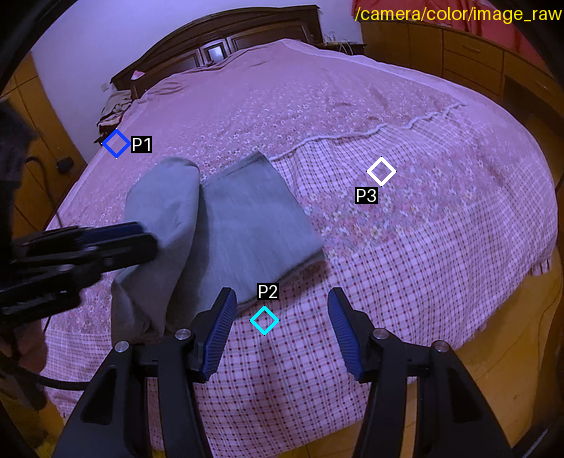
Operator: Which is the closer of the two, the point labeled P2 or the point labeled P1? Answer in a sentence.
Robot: Of the two, the point labeled P2 and the point labeled P1, the one nearest the camera is the point labeled P2.
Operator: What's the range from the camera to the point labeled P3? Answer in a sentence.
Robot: The range from the camera to the point labeled P3 is 21.2 cm.
